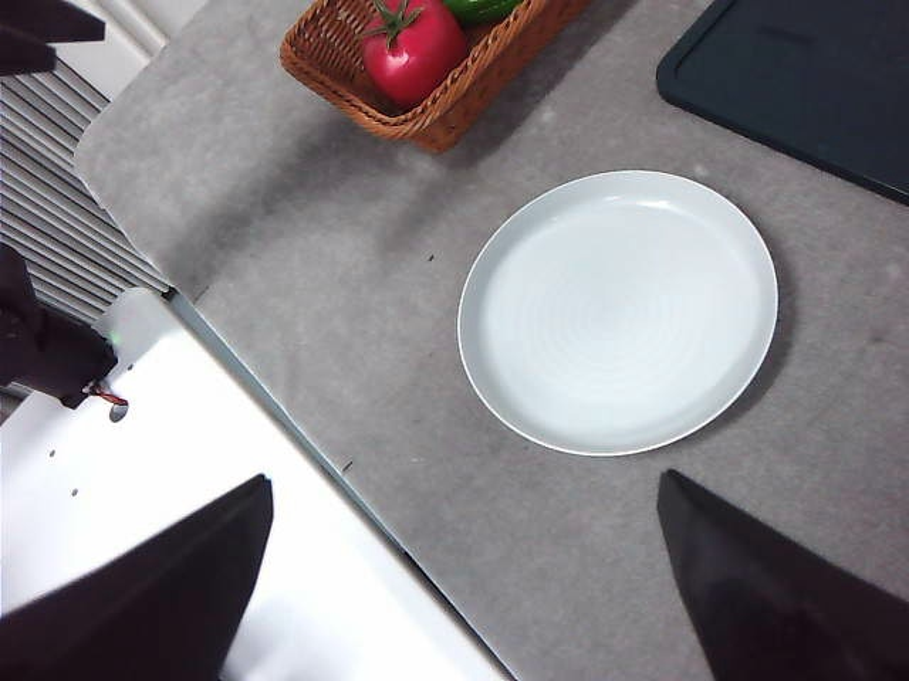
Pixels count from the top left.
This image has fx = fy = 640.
Does the pale grey plate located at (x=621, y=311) sit on the left-hand side of the gripper in this picture? (yes/no)
No.
Does the black tray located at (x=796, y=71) sit on the left-hand side of the gripper in this picture? (yes/no)
No.
Does the tomato sit on the left-hand side of the gripper in this picture? (yes/no)
Yes.
Report the depth value at the pale grey plate. Answer in a sentence.
From the lens, the pale grey plate is about 38.8 cm away.
